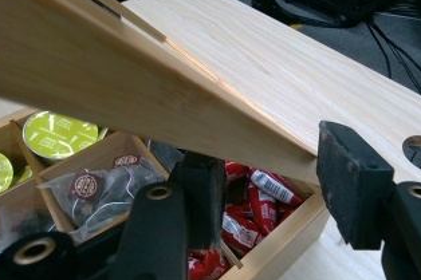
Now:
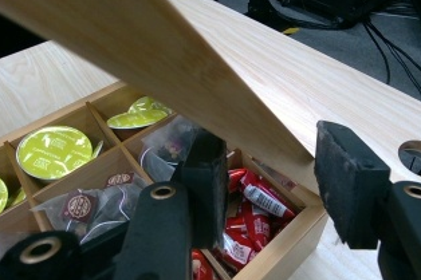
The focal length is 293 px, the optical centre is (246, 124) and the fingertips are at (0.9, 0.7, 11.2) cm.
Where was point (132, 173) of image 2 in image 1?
[138, 155]
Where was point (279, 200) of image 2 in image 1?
[287, 186]
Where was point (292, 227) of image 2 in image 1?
[300, 213]
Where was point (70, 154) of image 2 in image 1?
[76, 135]
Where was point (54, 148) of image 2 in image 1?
[60, 128]
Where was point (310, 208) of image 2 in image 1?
[317, 195]
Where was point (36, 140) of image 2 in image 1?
[43, 119]
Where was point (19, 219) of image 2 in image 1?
[25, 196]
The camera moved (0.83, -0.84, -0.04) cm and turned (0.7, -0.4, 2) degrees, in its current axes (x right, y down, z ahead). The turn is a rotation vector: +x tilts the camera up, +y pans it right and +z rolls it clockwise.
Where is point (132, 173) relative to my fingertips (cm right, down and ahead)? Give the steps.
Same point in image 1: (138, 155)
Lens distortion: small
Without the rotation = (138, 155) rotated by (-0.7, 0.4, -2) degrees = (141, 162)
Shift in y = 162 - 173 = -11 px
Pixels from centre = 162 - 124 = 38 px
Depth = (focal length * move down - pixels from centre * move ahead) / shift = (293 * (-0.84) - 38 * (-0.04)) / (-11) = (-246.12 - (-1.52)) / (-11) = -244.6 / (-11) = 22.2 cm
Right of the camera = (x - centre x) * depth / focal length = (132 - 246) * 22.2 / 293 = -8.6 cm
Down from the camera = (y - centre y) * depth / focal length = (173 - 124) * 22.2 / 293 = 3.7 cm
Offset = (right, down, depth) - fingertips = (-8.6, 3.7, 22.2) - (0.9, 0.7, 11.2) = (-9.5, 3.0, 11.0) cm
Would the fingertips close on that exact spot? no
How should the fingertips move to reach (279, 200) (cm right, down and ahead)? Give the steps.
Same point in image 1: (287, 186)
Lens distortion: small
Without the rotation = (287, 186) rotated by (-0.7, 0.4, -2) degrees = (291, 188)
Shift in x = 291 - 279 = 12 px
Pixels from centre = 291 - 246 = 45 px
Depth = (focal length * move right - pixels from centre * move ahead) / shift = (293 * 0.83 - 45 * (-0.04)) / 12 = (243.19 - (-1.8)) / 12 = 244.99 / 12 = 20.4 cm
Right of the camera = (x - centre x) * depth / focal length = (279 - 246) * 20.4 / 293 = 2.3 cm
Down from the camera = (y - centre y) * depth / focal length = (200 - 124) * 20.4 / 293 = 5.3 cm
Offset = (right, down, depth) - fingertips = (2.3, 5.3, 20.4) - (0.9, 0.7, 11.2) = (1.4, 4.6, 9.2) cm
Would the fingertips close on that exact spot? no
